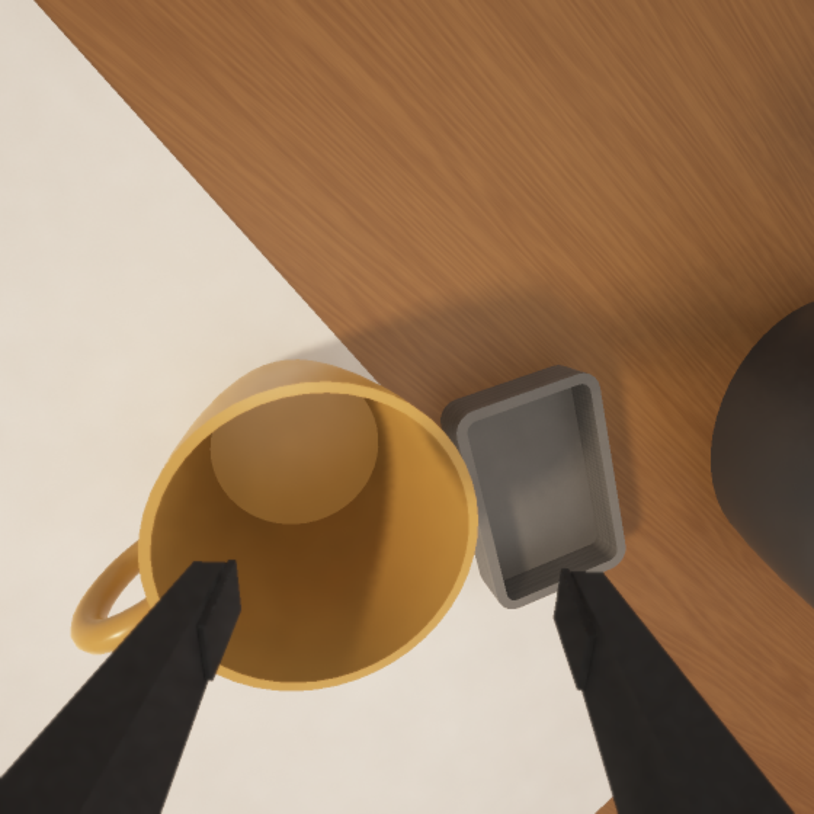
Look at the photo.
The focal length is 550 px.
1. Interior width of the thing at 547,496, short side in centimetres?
About 6.1 cm
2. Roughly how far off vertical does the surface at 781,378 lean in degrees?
About 14°
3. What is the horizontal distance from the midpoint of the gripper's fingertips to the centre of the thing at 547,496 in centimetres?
About 10.9 cm
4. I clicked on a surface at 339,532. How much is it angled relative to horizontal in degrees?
About 83°
